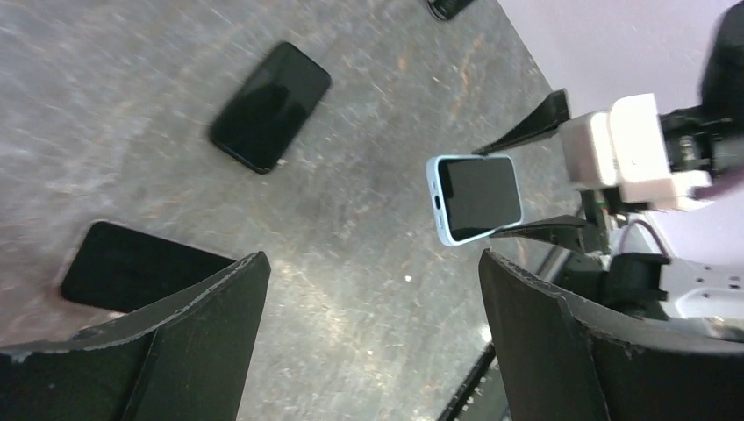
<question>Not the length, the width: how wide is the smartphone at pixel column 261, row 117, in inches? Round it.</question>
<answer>3 inches</answer>
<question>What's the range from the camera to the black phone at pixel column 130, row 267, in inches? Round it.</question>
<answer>13 inches</answer>
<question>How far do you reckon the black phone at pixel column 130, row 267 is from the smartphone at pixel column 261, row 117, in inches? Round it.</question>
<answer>7 inches</answer>
